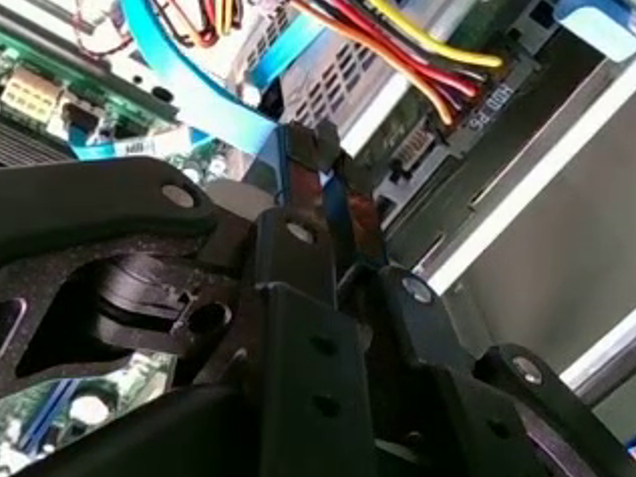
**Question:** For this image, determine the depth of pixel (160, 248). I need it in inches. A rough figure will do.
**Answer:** 4

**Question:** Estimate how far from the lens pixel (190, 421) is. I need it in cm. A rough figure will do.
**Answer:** 8

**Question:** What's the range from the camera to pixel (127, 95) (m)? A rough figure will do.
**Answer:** 0.31

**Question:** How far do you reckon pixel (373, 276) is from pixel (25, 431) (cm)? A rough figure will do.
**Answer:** 33

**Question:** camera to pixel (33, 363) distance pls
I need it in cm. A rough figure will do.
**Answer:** 10

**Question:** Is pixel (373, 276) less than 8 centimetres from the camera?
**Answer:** No

